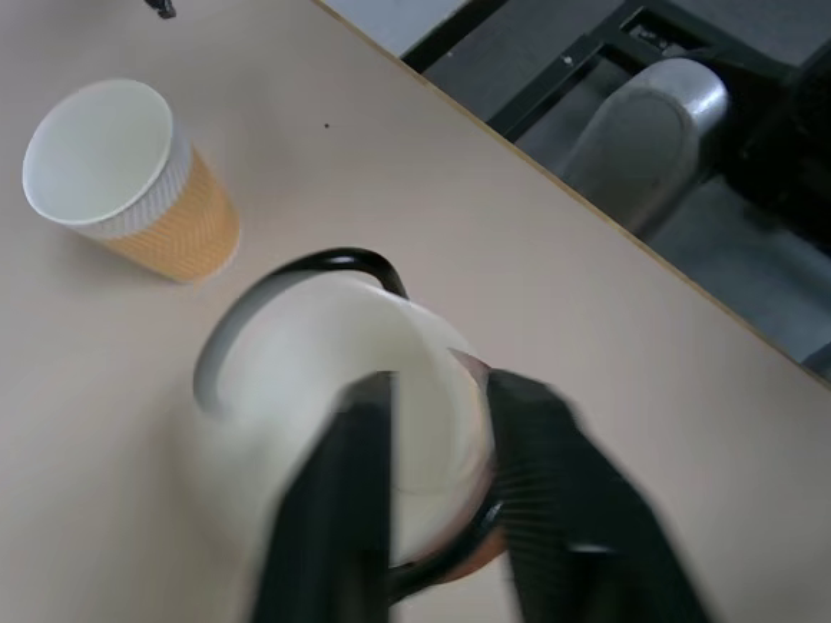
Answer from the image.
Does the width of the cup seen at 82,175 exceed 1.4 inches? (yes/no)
yes
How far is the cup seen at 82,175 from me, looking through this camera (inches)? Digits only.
10.0
